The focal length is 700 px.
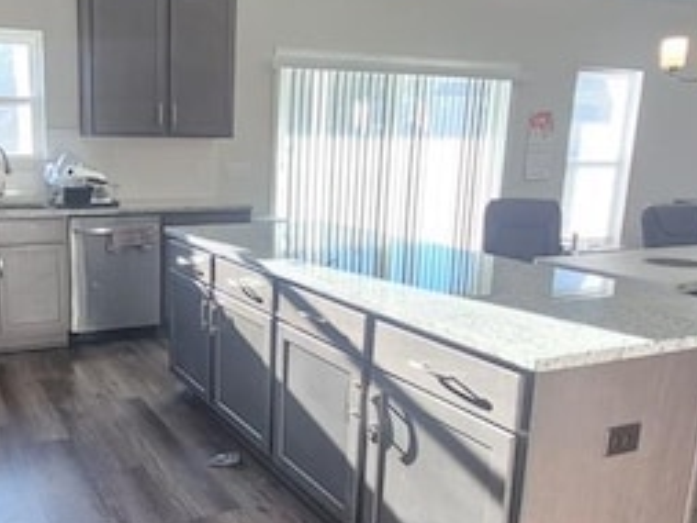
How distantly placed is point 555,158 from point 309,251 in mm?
4635

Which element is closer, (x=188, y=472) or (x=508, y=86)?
(x=188, y=472)

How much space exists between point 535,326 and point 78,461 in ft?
6.12

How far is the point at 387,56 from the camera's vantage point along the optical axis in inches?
223

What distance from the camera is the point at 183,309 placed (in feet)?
10.9

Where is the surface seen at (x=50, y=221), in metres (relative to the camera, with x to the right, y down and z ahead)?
(-1.75, -0.23, 3.84)

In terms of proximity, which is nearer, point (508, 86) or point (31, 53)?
point (31, 53)

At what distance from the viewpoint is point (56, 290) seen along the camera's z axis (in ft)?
12.9

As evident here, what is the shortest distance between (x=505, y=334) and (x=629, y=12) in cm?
627

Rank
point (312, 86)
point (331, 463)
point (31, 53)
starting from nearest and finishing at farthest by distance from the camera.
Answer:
point (331, 463) < point (31, 53) < point (312, 86)

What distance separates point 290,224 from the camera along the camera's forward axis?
3.54m

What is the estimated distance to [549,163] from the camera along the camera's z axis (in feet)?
22.5

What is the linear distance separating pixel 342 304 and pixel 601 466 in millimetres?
791

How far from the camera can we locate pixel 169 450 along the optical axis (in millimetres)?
2847

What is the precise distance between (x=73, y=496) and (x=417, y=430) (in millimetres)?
1330

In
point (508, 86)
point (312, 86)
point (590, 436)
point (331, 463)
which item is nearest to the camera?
point (590, 436)

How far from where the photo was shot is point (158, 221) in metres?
4.22

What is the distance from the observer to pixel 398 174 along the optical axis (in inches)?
235

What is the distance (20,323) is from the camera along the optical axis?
3.84 metres

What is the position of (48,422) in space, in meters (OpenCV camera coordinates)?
(-1.38, 0.74, 2.99)

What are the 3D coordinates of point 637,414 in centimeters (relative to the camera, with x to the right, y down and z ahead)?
(66, 37, 185)

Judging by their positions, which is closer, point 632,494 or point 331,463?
point 632,494

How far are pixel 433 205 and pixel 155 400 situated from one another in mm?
3548
